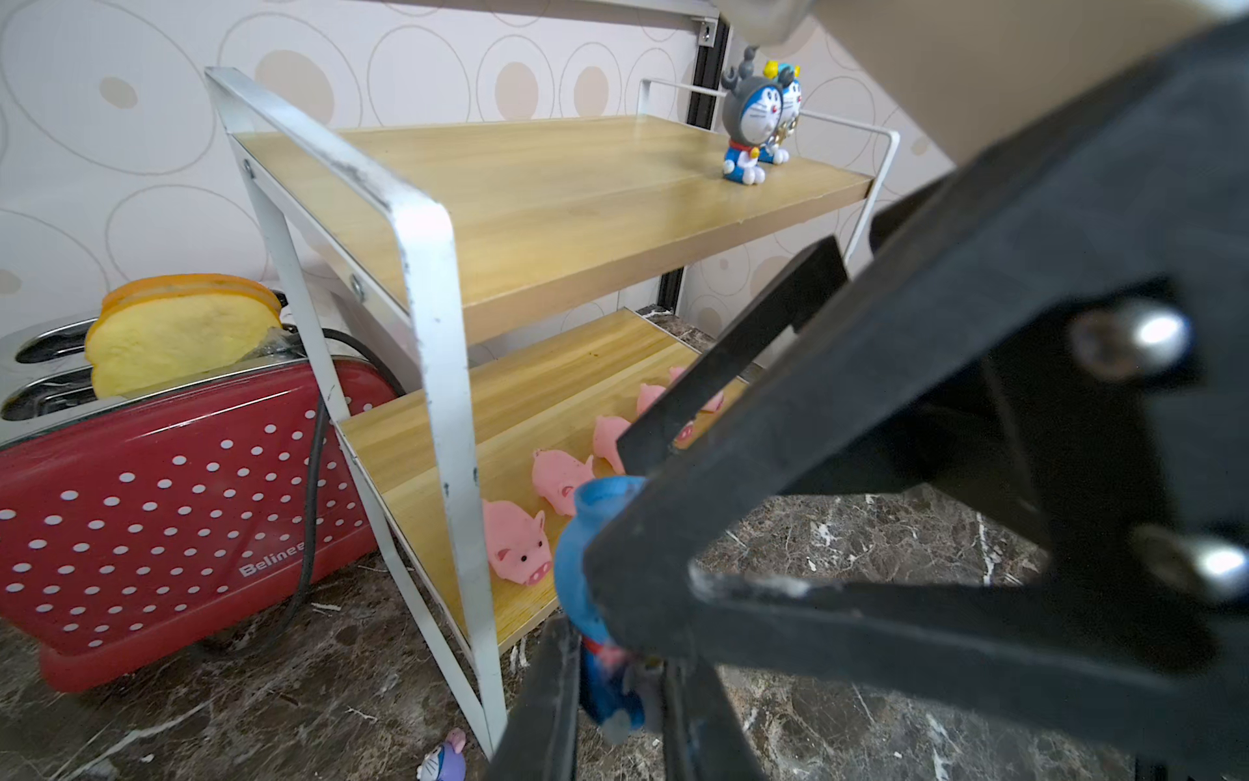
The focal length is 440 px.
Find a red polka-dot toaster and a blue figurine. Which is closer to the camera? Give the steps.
Red polka-dot toaster: at (153, 519), depth ≈ 27.9 cm
Blue figurine: at (752, 101), depth ≈ 21.1 cm
Compare the depths: 21.1 < 27.9
Closer to the camera: blue figurine
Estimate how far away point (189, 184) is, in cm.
36.6
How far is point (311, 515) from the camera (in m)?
0.302
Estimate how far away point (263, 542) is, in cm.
33.3
